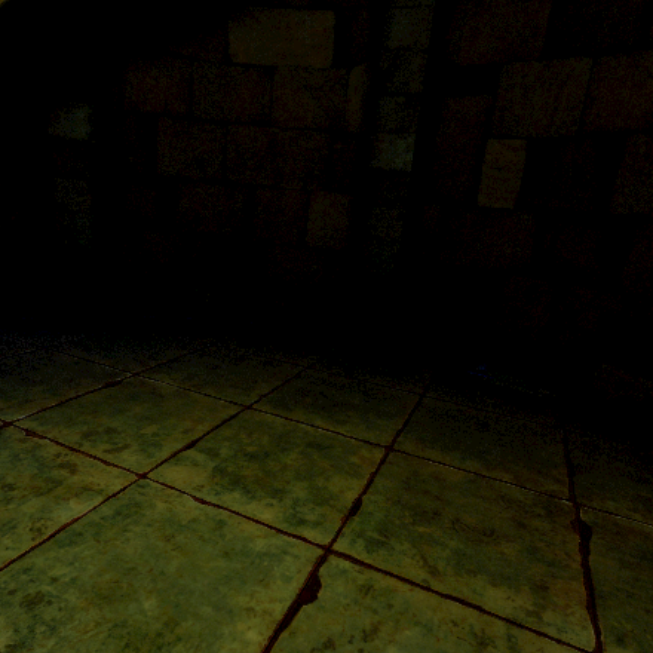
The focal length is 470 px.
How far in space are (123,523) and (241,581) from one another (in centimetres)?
67

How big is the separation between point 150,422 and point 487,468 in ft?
7.46

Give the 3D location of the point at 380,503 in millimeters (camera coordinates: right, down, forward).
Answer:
(288, 979, 2608)

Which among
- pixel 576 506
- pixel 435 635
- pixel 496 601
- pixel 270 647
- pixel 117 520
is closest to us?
pixel 270 647

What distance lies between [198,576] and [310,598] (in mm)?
482

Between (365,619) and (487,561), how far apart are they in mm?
730

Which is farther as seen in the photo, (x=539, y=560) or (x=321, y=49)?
(x=321, y=49)

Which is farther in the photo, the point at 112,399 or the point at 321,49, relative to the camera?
the point at 321,49

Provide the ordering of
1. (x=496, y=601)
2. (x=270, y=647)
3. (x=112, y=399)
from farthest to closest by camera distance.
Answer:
(x=112, y=399)
(x=496, y=601)
(x=270, y=647)

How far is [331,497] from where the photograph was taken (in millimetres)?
2608

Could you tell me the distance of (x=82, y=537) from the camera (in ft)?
6.84

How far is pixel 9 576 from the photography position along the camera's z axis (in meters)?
1.83

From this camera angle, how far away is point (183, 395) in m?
3.68

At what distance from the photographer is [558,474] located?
3.16 metres

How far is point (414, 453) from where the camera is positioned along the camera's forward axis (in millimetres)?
3204

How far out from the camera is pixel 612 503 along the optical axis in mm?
2884

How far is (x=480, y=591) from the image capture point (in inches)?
81.8

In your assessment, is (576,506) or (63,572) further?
(576,506)

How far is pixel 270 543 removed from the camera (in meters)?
2.20

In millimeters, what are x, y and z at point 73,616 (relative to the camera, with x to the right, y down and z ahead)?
(-945, 1081, 1698)

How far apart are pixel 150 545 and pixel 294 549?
655 millimetres

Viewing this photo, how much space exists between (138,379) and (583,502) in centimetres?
332

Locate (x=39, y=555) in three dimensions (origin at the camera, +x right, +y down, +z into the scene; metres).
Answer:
(-1.23, 0.98, 1.95)
